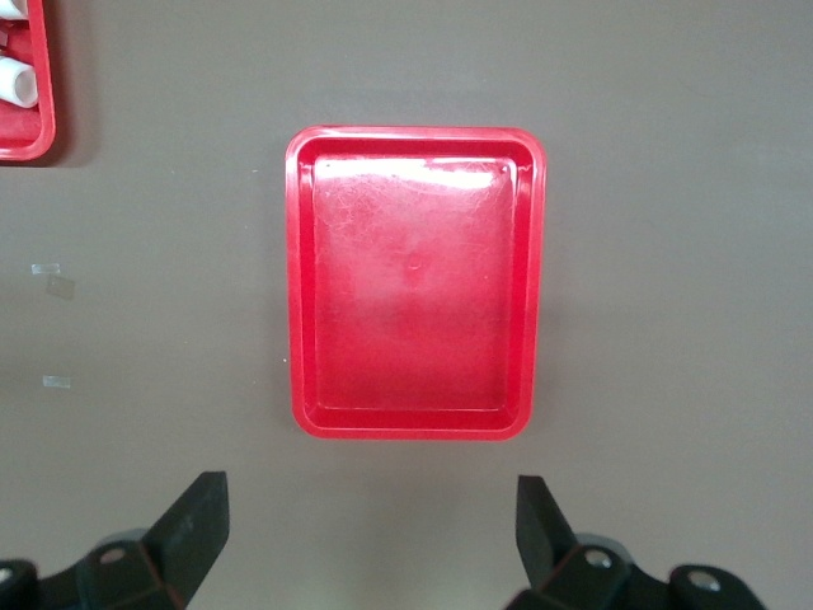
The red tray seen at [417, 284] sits 54.6 centimetres from the camera.
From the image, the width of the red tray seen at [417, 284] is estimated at 26.6 centimetres.
